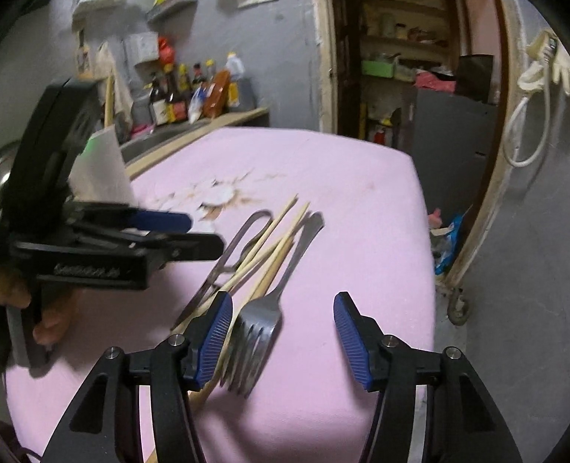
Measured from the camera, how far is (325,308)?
0.476ft

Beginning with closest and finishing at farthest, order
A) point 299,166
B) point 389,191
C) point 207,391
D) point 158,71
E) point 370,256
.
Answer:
1. point 207,391
2. point 370,256
3. point 389,191
4. point 299,166
5. point 158,71

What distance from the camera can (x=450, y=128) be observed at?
0.78 meters

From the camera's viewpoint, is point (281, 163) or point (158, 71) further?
point (158, 71)

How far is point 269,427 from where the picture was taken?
0.09m

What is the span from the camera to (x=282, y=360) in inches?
4.70

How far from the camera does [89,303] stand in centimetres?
14.9

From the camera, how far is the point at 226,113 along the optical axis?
2.457 feet

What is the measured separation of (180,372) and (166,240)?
0.08 m

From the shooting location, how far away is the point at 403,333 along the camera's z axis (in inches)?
4.73

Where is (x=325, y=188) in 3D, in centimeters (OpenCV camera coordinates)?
(4.8, -5.1, 26.7)

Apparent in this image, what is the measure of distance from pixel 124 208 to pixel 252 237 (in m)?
0.12

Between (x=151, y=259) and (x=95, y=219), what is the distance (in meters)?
0.08

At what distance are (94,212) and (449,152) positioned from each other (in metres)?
1.24

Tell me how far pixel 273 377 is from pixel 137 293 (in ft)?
0.44

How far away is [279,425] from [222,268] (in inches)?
5.04

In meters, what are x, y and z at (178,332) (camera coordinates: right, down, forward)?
(-0.073, 0.069, 0.134)

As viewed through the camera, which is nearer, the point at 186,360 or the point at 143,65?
the point at 186,360

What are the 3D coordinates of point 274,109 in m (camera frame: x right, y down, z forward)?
(-0.036, -0.461, 0.774)

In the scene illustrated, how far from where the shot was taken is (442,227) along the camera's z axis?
1.07 m

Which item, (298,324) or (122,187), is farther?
(122,187)

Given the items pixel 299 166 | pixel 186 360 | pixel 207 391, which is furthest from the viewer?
pixel 299 166

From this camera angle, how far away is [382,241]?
0.19 meters
